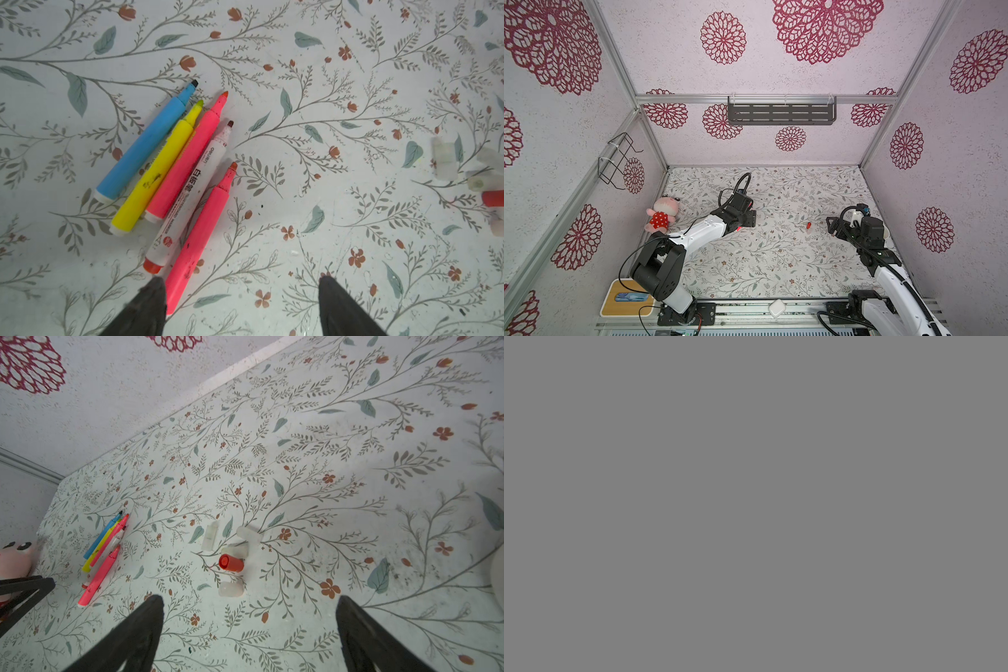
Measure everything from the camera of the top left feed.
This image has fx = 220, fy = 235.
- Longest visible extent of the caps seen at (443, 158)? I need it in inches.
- It's about 1.6 in long.
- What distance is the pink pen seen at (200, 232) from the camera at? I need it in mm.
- I'd estimate 171 mm.
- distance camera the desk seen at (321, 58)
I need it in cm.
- 23.5 cm.
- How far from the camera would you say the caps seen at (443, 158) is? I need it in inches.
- Approximately 8.9 in.
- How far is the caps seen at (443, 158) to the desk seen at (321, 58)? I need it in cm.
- About 16.1 cm.
